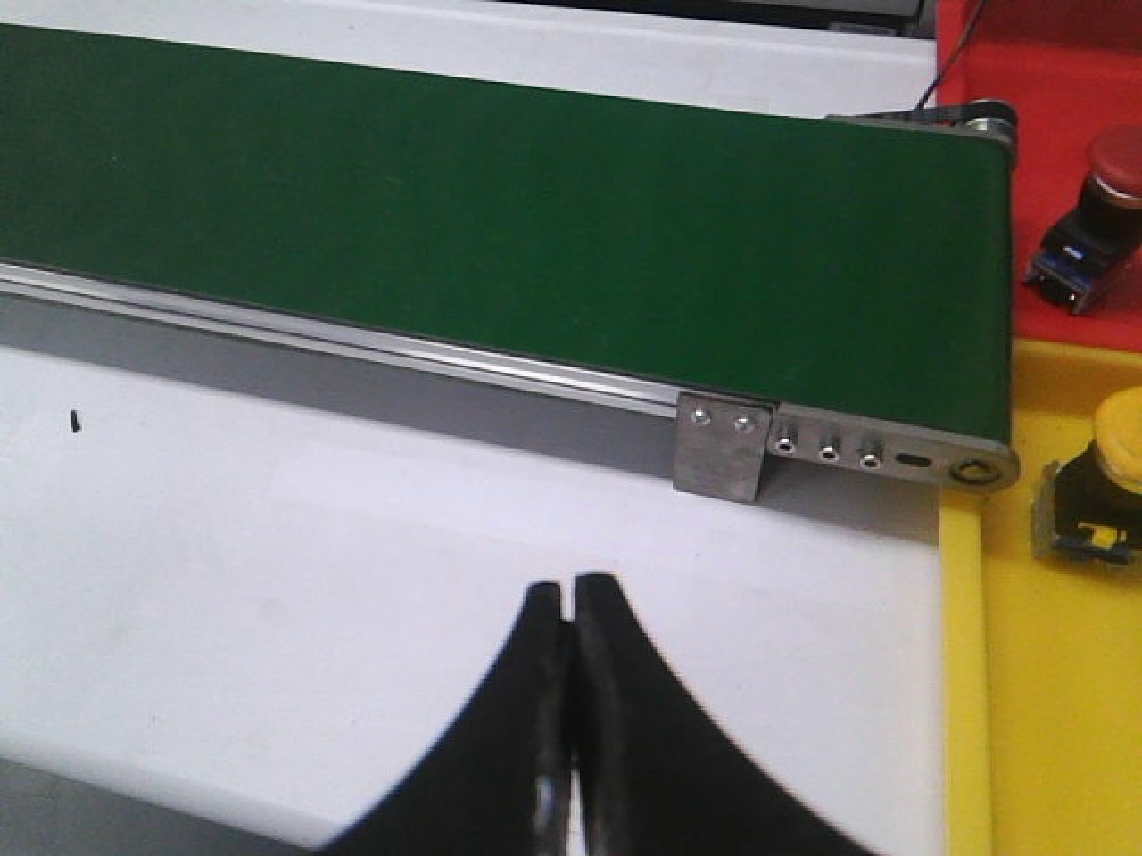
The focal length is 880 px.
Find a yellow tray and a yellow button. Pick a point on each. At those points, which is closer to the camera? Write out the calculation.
Yellow tray: at (1041, 633), depth ≈ 31.9 cm
Yellow button: at (1119, 414), depth ≈ 28.2 cm
Depths: 28.2 < 31.9
Answer: yellow button
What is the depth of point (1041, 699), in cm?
30.7
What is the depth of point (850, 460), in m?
0.305
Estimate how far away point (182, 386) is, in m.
0.415
